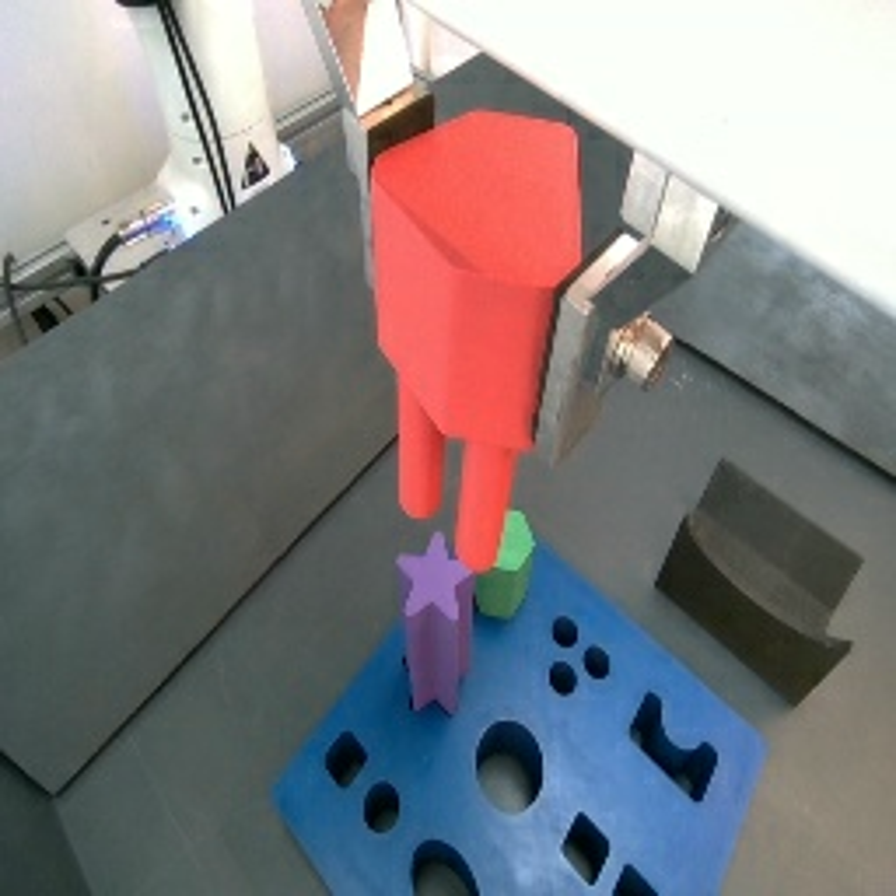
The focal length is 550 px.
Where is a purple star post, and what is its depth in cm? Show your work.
Location: (435, 589)
Endpoints: (432, 537), (450, 711)
Apparent size = sqrt((450 - 432)^2 + (711 - 537)^2) = 175 px
Actual size ≈ 10.2 cm
Distance from the camera = focal length * actual size / apparent size = 550 * 10.2 / 175 = 32.1 cm
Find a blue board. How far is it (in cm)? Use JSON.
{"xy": [638, 775], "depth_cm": 34.5}
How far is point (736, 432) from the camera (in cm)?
55.1
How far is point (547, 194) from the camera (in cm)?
13.7
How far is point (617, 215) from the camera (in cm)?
64.7
